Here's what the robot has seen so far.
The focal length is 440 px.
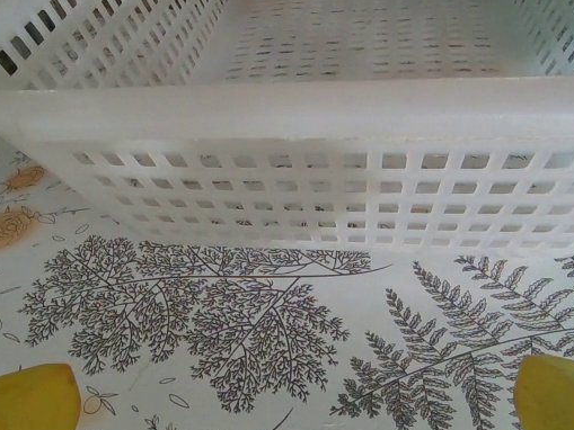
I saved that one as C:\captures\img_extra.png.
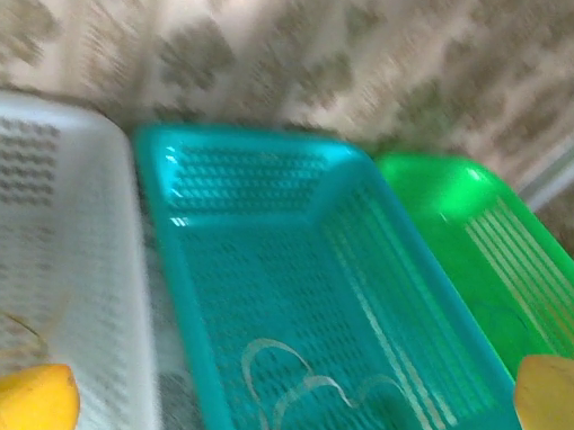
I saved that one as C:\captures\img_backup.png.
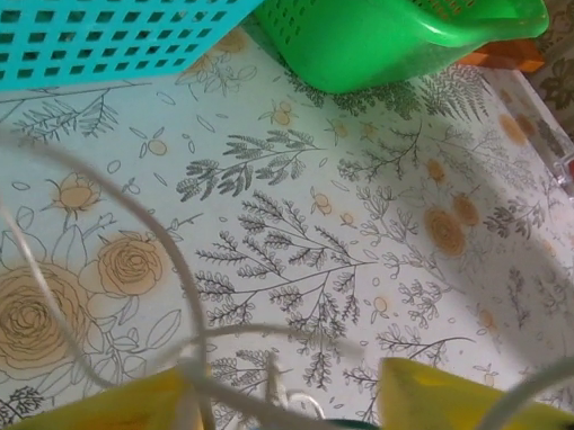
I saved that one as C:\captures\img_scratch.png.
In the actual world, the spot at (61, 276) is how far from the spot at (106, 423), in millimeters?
114

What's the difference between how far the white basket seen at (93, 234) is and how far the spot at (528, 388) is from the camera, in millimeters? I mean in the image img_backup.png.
243

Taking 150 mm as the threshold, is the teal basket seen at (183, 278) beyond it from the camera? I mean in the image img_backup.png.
yes

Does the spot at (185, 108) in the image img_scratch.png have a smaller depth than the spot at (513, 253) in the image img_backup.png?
yes

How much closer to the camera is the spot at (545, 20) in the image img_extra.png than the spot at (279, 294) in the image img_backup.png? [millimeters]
208

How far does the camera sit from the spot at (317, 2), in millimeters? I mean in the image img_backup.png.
379

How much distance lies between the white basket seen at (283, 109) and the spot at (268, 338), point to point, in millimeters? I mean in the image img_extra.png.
107

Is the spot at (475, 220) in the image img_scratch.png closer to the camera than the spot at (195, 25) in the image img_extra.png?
no

